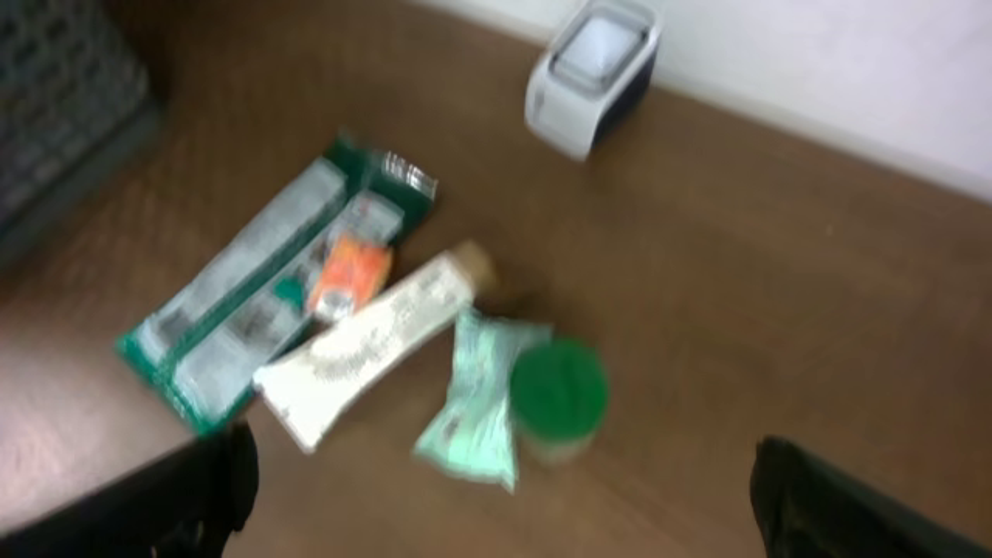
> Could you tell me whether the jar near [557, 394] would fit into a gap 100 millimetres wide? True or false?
true
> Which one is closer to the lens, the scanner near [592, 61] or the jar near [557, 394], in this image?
Of the scanner near [592, 61] and the jar near [557, 394], the camera is closer to the jar.
